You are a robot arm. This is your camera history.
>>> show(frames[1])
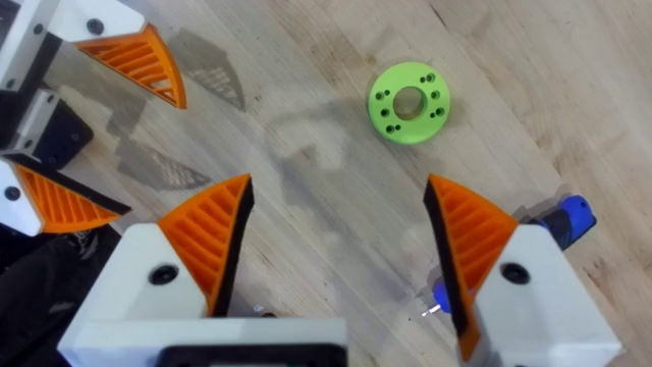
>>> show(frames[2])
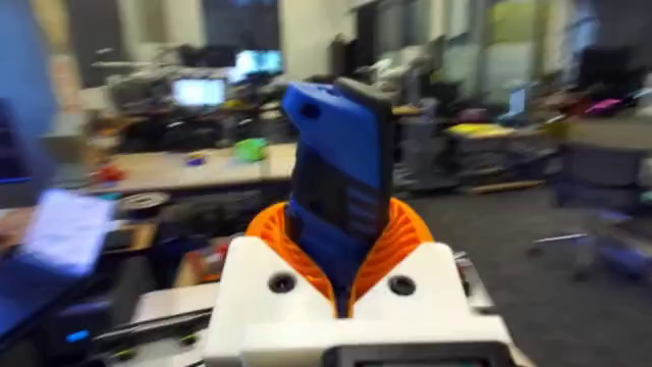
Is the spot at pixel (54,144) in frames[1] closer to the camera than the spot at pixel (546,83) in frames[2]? yes
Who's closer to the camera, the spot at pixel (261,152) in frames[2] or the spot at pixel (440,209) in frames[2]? the spot at pixel (261,152) in frames[2]
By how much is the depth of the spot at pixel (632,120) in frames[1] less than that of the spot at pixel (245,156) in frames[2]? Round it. 221cm
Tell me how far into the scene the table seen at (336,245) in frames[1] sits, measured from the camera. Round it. about 47cm
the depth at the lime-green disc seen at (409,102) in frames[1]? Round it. about 43cm
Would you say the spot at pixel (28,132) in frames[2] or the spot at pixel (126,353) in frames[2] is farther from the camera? the spot at pixel (28,132) in frames[2]
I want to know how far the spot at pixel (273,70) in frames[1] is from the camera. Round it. about 43cm
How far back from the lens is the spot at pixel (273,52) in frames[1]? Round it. about 42cm
